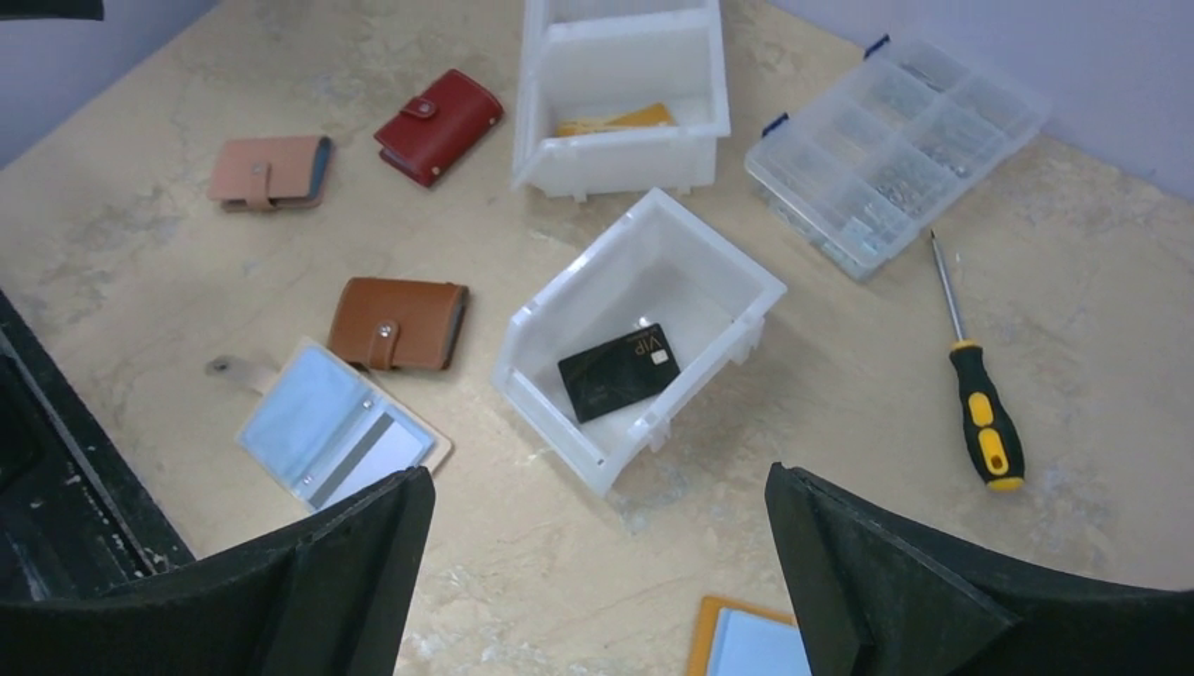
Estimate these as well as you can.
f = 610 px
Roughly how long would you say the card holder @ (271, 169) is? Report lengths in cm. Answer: about 11.0 cm
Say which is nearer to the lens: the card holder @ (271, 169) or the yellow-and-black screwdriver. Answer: the yellow-and-black screwdriver
